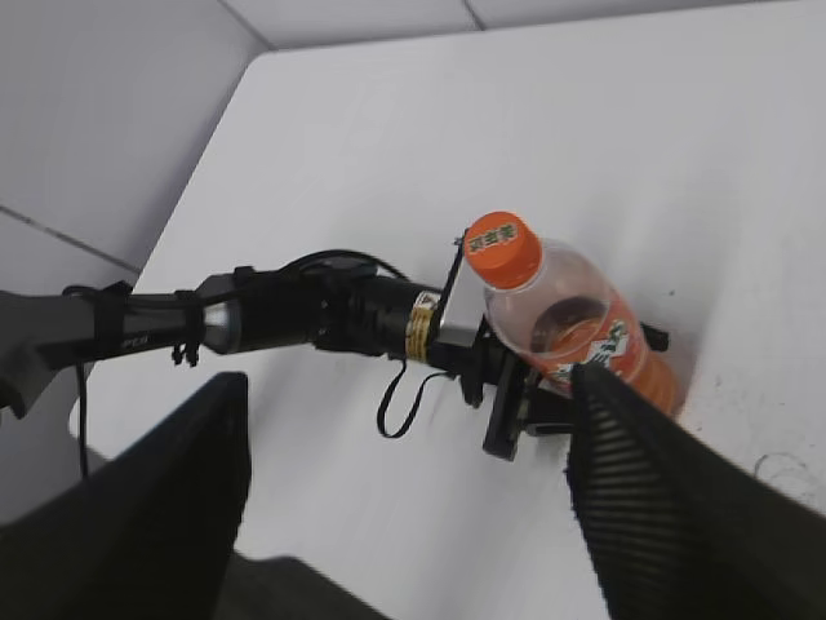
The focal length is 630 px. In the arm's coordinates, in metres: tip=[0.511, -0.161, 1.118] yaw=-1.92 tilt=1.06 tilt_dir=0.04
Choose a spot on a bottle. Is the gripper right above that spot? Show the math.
Bottle: pixel (582, 330)
Going straight down, the gripper lands at: (733, 564)
Offset right in the picture ≈ -0.013 m
Offset up in the picture ≈ 0.087 m
Picture right, in the arm's axes = (cos(yaw), sin(yaw)) = (cos(-1.92), sin(-1.92)) = (-0.342, -0.940)
Picture up, in the arm's axes = (-sin(yaw), cos(yaw)) = (0.940, -0.342)
Move = offset right × picture right + offset up × picture up = -0.013 × (-0.342, -0.940) + 0.087 × (0.940, -0.342) = (0.086, -0.018) m
Goal = tip + move = (0.511, -0.161) + (0.086, -0.018) = (0.597, -0.179) m
Distance to move = √(0.086² + (-0.018)²) = 0.088 m
Lined up (within 0.02 m)? 0.088 ≥ 0.02, so no
